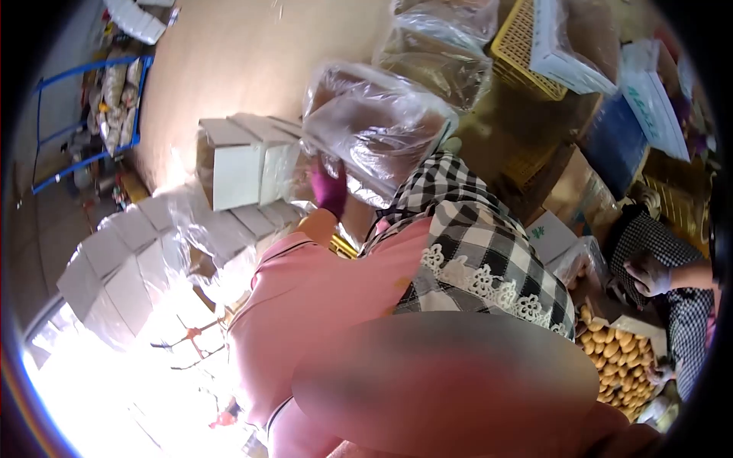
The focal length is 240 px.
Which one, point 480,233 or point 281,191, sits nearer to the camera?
point 480,233

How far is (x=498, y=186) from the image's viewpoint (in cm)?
93.6

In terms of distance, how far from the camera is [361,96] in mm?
570

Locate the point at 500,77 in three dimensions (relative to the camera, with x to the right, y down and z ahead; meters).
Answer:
(0.636, -0.725, 0.825)

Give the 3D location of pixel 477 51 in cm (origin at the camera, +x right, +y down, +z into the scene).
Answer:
(42.7, -68.7, 64.8)

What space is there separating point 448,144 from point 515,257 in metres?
1.011

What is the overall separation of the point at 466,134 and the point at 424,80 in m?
0.464

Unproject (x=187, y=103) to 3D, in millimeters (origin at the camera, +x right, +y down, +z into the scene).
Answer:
(-1348, -942, 1184)

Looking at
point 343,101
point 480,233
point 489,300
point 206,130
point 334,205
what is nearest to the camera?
point 489,300

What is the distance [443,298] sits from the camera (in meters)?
0.162

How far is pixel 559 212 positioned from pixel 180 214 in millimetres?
1327

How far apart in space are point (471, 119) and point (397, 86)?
719 millimetres

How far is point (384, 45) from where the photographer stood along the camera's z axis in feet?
2.343

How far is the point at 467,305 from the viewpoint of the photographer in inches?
6.20

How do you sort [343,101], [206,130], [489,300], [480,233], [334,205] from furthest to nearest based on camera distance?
[206,130], [343,101], [334,205], [480,233], [489,300]

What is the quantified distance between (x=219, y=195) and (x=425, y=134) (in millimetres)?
684

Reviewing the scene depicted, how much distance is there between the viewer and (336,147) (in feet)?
2.106

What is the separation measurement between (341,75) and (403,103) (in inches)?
8.24

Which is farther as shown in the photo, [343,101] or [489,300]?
[343,101]

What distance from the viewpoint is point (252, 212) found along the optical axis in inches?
34.44

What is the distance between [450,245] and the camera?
20.4 cm

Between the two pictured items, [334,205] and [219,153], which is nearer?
[334,205]

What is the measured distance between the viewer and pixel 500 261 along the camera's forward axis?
18.6 cm
